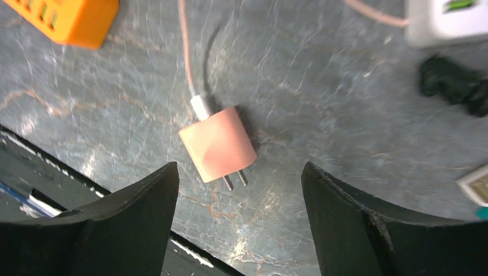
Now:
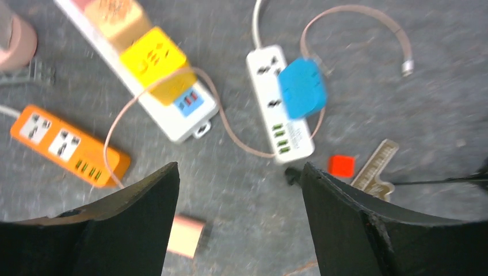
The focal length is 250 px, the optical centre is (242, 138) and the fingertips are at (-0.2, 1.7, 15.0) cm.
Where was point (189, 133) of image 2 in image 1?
out of view
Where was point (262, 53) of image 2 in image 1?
out of view
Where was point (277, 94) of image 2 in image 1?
out of view
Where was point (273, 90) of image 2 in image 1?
out of view
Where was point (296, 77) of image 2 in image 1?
out of view
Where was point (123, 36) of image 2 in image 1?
out of view
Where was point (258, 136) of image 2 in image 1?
out of view
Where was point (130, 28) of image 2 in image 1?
out of view
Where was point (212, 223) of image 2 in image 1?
[252, 137]
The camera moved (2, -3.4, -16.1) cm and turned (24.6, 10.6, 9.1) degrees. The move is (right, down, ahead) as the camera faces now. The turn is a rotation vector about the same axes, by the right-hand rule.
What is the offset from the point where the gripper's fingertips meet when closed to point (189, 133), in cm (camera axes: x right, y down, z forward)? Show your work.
Match in image 1: out of view, so can't triangulate
Estimated depth ~ 33.9 cm
Right of the camera = (x - centre x) * depth / focal length = (189 - 242) * 33.9 / 250 = -7.2 cm
Down from the camera = (y - centre y) * depth / focal length = (133 - 138) * 33.9 / 250 = -0.7 cm
From the fingertips = (right, down, depth) - fingertips = (-7.2, -0.7, 33.9) - (-0.2, 1.7, 15.0) = (-7.0, -2.4, 18.9) cm
Would closing now pinch that exact spot? no
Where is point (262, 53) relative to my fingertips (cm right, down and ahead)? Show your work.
Match in image 1: out of view, so can't triangulate
Estimated depth ~ 34.1 cm
Right of the camera ~ 2.7 cm
Down from the camera ~ -11.8 cm
From the fingertips = (right, down, depth) - fingertips = (2.7, -11.8, 34.1) - (-0.2, 1.7, 15.0) = (2.9, -13.5, 19.1) cm
Would closing now pinch that exact spot? no
